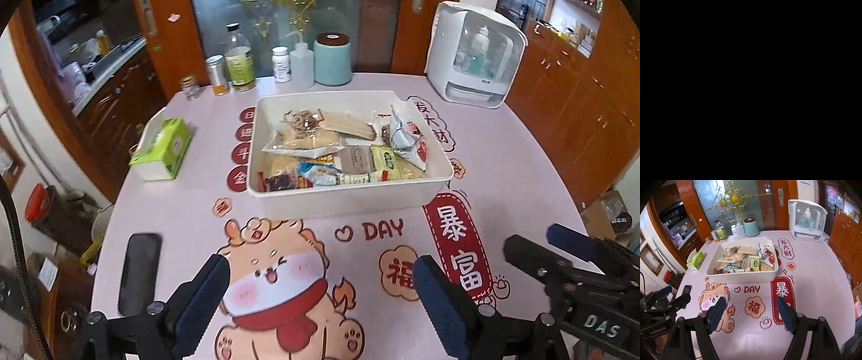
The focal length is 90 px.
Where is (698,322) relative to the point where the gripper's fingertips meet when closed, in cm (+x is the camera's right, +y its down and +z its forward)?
(-5.2, 0.9, -6.7)

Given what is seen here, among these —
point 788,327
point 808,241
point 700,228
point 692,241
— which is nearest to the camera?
point 788,327

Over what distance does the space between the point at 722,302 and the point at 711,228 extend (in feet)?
2.62

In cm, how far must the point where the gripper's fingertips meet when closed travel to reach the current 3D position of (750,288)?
23.5

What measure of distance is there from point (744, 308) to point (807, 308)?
0.836 ft

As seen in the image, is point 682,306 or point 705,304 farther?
point 705,304

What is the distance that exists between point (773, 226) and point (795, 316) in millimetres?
750

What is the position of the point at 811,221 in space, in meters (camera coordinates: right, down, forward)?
(0.402, -0.360, 0.366)

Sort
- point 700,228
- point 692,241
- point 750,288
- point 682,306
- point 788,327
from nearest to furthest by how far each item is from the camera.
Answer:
point 788,327 < point 682,306 < point 750,288 < point 700,228 < point 692,241

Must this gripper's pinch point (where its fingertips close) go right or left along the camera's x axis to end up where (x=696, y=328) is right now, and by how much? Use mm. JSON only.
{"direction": "left", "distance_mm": 51}

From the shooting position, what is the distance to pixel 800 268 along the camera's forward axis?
0.37 m

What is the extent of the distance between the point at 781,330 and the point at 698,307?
390 millimetres

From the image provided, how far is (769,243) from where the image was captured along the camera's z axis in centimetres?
45.2

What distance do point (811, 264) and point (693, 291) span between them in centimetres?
68.9

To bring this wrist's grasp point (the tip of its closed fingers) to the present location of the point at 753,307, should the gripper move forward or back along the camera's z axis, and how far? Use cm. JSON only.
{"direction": "forward", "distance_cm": 18.4}

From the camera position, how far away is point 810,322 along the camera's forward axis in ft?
0.20

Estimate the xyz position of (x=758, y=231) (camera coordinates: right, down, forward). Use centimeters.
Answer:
(5.6, -34.6, 59.5)

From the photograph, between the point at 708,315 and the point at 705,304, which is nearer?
the point at 708,315

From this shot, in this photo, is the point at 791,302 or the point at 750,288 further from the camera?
the point at 750,288

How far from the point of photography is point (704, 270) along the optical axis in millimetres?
490

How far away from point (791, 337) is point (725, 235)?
788mm

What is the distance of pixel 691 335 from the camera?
0.844 feet

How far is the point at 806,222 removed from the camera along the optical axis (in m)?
0.39

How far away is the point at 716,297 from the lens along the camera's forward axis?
36.6 centimetres

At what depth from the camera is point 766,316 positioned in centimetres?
28.3

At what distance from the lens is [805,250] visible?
17.31 inches

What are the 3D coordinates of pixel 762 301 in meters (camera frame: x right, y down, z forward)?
(0.043, 0.103, 0.322)
